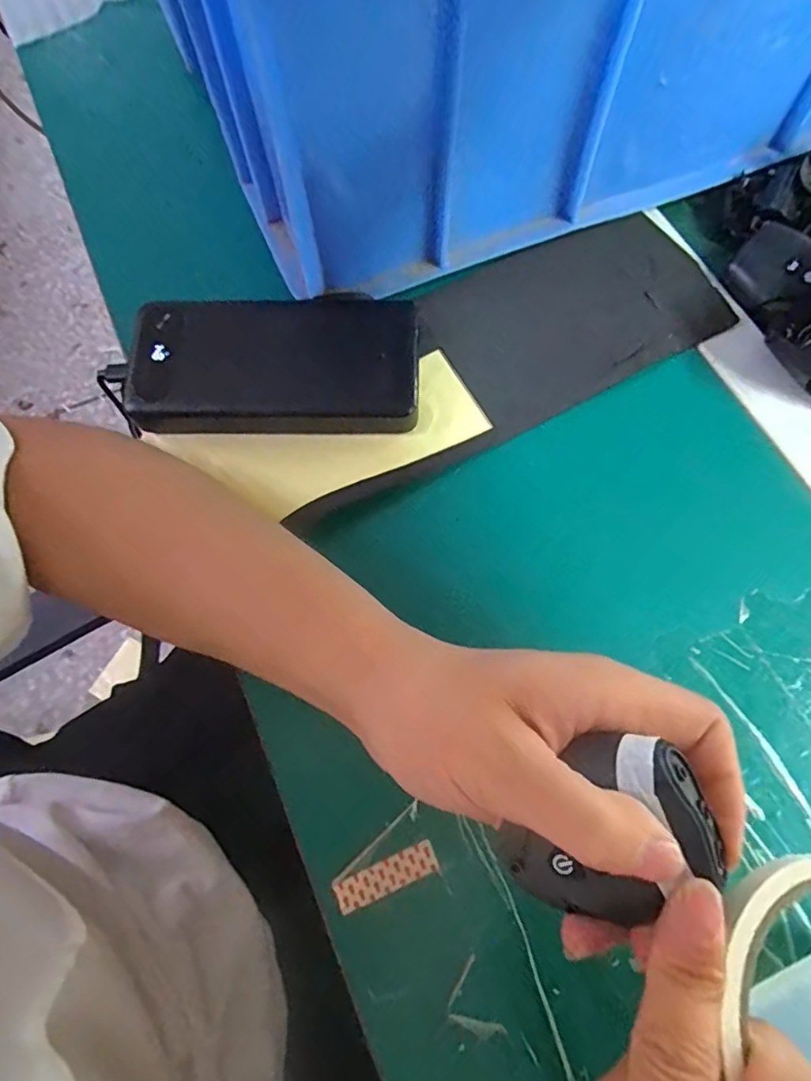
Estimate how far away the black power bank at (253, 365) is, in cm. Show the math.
Edge pixels: (127, 365), (417, 365)
True size ≈ 15.8 cm
Apparent size = 417 − 127 = 290 px
Focal length ≈ 580 px
Distance from the camera = focal length × true size / apparent size = 580 × 15.8 / 290 = 31.6 cm
